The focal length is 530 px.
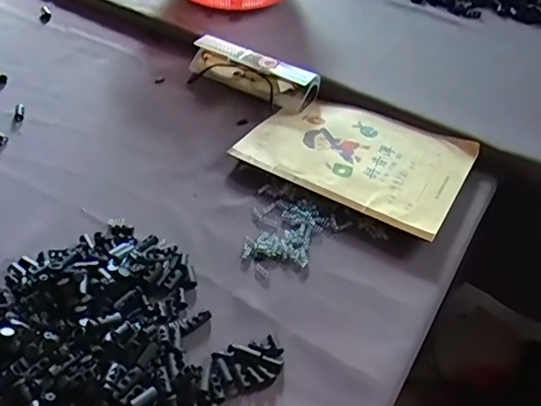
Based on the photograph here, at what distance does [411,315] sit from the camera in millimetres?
413

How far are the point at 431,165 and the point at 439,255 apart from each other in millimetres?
109

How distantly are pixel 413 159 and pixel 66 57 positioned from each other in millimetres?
444

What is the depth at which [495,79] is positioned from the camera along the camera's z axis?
0.82 m

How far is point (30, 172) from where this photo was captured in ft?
1.67

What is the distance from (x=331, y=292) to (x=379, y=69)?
521 mm

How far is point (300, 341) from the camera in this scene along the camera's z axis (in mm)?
393

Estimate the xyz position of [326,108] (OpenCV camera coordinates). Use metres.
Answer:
(0.062, -0.105, 0.581)

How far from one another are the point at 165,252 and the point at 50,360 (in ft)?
0.41

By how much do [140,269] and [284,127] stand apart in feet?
0.72

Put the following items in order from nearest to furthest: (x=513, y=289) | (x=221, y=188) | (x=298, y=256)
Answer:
(x=298, y=256)
(x=221, y=188)
(x=513, y=289)

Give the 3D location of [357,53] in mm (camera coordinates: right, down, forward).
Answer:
(136, -235, 826)

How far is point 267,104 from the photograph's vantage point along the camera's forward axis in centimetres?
58.8

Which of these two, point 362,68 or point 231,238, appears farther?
point 362,68

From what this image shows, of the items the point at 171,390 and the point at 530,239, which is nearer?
the point at 171,390

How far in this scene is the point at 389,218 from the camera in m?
0.46

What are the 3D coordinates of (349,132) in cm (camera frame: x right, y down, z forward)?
(8.3, -7.4, 55.3)

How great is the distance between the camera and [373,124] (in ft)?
1.83

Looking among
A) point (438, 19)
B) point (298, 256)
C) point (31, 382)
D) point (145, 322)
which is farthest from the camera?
point (438, 19)

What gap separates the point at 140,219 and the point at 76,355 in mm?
143

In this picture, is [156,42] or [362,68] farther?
[362,68]

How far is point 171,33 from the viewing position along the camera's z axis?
686 mm

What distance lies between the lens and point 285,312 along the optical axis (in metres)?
0.41
